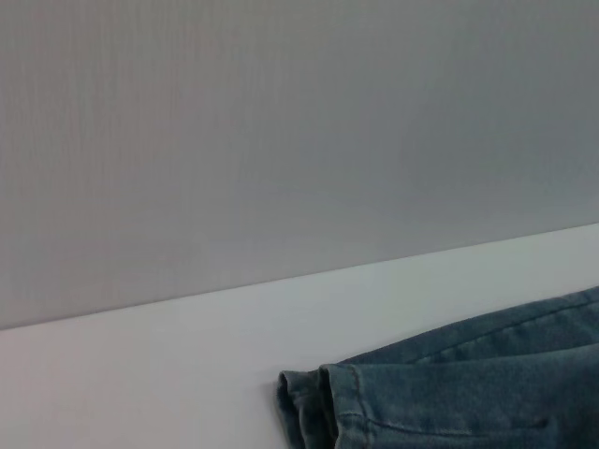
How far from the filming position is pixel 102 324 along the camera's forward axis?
1.113ft

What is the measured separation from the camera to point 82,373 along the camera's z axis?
310 mm

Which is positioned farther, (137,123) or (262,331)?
(262,331)

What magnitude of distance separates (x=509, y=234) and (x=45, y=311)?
13.39 inches

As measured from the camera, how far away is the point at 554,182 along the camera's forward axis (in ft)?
1.415

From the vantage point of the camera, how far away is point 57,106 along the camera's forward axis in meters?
0.256

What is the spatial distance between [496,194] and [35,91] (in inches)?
12.14

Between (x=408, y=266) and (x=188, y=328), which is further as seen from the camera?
(x=408, y=266)

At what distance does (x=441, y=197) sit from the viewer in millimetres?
393

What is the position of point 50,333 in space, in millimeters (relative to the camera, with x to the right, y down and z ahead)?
(-139, 61, 329)

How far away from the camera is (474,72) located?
0.331 metres

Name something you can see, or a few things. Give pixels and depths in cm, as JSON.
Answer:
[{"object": "stitched hem", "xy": [344, 391], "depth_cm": 28.8}]

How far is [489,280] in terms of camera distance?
1.360 feet

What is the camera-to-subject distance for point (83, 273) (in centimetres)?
32.4

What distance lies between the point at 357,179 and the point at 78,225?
6.45 inches

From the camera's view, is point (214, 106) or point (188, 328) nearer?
point (214, 106)

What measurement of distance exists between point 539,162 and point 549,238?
8.8 cm

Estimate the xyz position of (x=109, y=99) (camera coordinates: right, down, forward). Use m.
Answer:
(-0.084, -0.058, 0.263)
